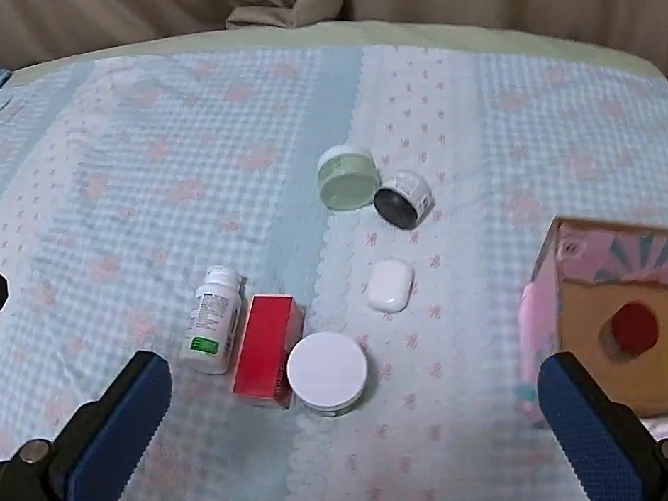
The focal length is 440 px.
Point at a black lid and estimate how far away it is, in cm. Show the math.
Location: (392, 204)
Opposite edges: (374, 195), (417, 221)
Size in pixels = √((417 − 374)² + (221 − 195)²) = 50 px
Actual size ≈ 5.4 cm
Depth = focal length × actual size ÷ size in pixels = 440 × 5.4 ÷ 50 = 47.5 cm
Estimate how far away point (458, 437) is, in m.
0.333
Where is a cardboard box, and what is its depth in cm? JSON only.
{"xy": [274, 323], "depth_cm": 37.7}
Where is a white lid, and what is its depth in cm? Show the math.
Location: (325, 364)
Opposite edges: (287, 371), (366, 371)
Size in pixels = 366 − 287 = 79 px
Actual size ≈ 6.5 cm
Depth = focal length × actual size ÷ size in pixels = 440 × 6.5 ÷ 79 = 36.2 cm
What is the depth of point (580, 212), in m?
0.463
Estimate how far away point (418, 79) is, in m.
0.629
